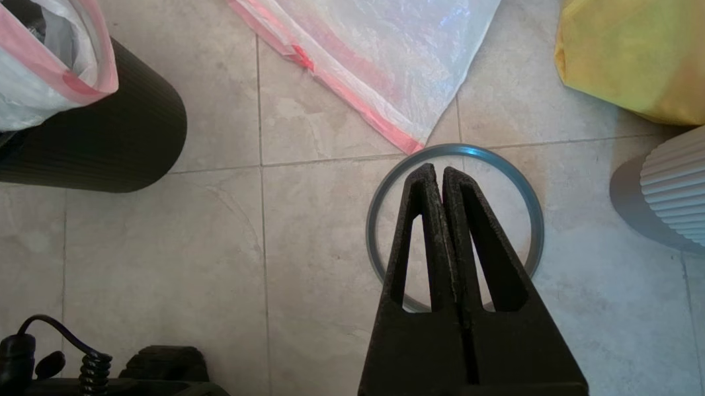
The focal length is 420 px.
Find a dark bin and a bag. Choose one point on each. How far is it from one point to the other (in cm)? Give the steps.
Dark bin: at (104, 147), depth: about 48.9 cm
Bag: at (686, 42), depth: about 44.8 cm
Difference across the image: about 67.1 cm
Depth difference = 48.9 - 44.8 = 4.1 cm
Straight-line distance = sqrt(difference across the image^2 + depth difference^2) = sqrt(67.1^2 + 4.1^2) = 67.2 cm
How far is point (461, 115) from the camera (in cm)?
63.5
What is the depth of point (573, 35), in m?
0.579
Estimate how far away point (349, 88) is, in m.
0.634
